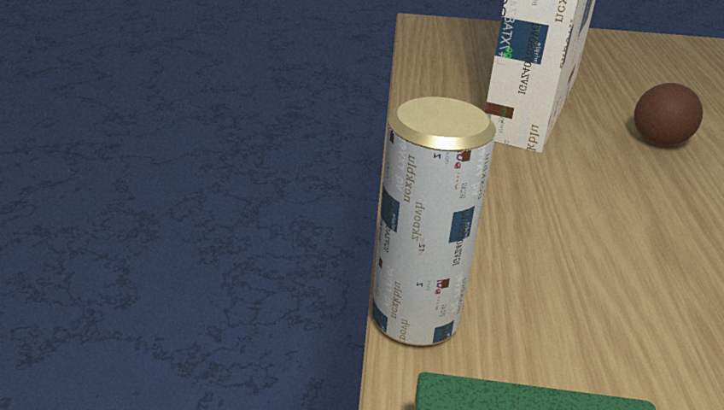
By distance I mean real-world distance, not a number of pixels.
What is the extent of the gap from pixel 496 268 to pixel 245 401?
813mm

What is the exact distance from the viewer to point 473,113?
1.065 ft

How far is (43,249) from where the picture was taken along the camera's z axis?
1.45 m

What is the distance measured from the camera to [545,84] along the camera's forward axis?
21.50 inches

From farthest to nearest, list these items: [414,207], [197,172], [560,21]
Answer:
[197,172] > [560,21] > [414,207]

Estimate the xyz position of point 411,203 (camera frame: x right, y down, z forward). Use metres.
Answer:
(0.024, -0.001, 0.321)

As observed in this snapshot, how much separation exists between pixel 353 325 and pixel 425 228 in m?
1.01

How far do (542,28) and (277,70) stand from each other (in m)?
1.94

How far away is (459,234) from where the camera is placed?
331mm

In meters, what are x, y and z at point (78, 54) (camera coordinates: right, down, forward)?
(-1.039, -0.553, 2.400)

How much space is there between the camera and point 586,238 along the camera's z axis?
473 millimetres

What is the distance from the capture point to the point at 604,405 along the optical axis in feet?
0.98

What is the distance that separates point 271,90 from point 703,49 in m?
1.59

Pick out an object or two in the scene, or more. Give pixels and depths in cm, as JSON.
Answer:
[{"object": "can", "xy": [429, 216], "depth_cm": 32.1}]

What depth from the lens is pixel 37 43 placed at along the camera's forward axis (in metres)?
2.46

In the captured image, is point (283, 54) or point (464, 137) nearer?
point (464, 137)

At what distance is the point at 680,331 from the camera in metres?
0.40

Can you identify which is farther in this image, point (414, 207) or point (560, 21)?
point (560, 21)
